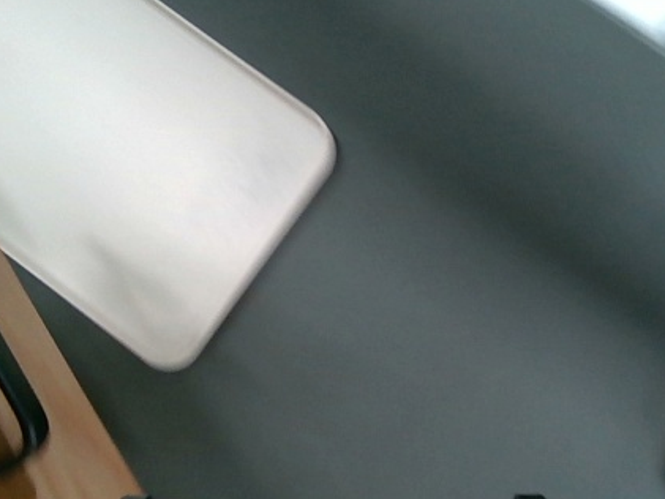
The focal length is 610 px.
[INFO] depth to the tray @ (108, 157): 58 cm
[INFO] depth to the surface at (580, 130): 52 cm
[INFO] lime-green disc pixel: not found
